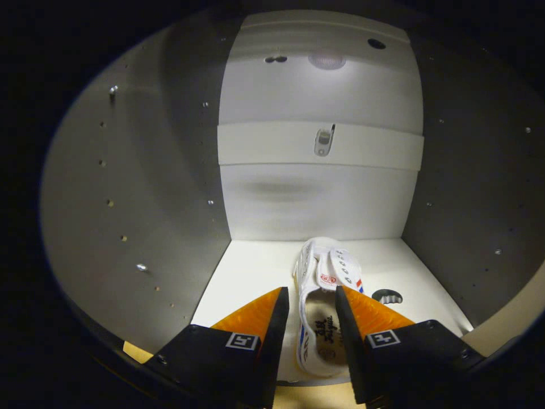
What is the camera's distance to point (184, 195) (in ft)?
0.653

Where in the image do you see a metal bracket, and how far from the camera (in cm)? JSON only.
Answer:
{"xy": [324, 141], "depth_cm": 25.0}

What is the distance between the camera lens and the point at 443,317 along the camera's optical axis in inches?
4.09

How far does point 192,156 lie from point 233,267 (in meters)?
0.191

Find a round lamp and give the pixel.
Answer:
[326,61]

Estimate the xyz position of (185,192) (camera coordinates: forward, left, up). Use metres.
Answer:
(0.202, 0.103, 0.016)

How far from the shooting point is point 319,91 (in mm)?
219

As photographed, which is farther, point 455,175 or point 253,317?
point 455,175

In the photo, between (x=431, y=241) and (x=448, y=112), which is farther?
(x=431, y=241)

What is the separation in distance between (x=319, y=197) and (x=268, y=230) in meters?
0.115

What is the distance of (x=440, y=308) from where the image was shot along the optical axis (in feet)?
0.395

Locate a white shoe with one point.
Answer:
(324, 272)

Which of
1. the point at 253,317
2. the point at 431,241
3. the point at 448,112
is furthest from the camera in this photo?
the point at 431,241

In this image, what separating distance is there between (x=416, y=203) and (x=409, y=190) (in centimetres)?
3.0

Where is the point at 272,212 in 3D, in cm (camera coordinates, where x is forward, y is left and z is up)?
(31.5, 0.1, -1.5)

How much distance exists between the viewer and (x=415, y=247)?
0.815 ft

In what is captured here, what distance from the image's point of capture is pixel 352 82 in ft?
0.665

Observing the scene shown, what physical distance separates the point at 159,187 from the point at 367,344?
0.656 ft

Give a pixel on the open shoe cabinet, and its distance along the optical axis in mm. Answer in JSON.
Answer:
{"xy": [251, 267], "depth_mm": 271}

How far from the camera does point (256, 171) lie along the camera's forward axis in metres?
0.286

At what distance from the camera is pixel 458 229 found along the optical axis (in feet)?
0.475
